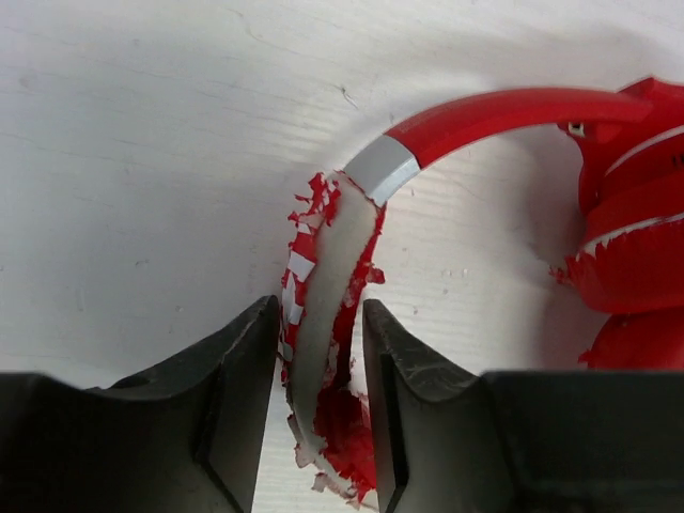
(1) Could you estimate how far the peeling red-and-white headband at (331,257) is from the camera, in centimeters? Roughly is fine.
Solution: 11 cm
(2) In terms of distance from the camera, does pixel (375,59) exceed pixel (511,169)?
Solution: no
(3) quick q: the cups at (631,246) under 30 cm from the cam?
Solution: yes
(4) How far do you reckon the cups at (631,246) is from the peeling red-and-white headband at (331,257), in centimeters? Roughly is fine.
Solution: 9 cm
